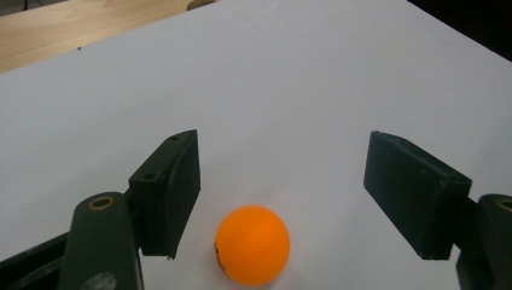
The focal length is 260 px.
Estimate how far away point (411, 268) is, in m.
0.168
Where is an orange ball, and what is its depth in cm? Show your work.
Location: (252, 245)
Opposite edges: (215, 245), (289, 245)
Span in the image = 289 - 215 = 74 px
Real span ~ 3.7 cm
Distance from the camera = focal length * real span / span in the image = 260 * 3.7 / 74 = 13.0 cm
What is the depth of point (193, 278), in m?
0.144
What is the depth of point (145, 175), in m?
0.070
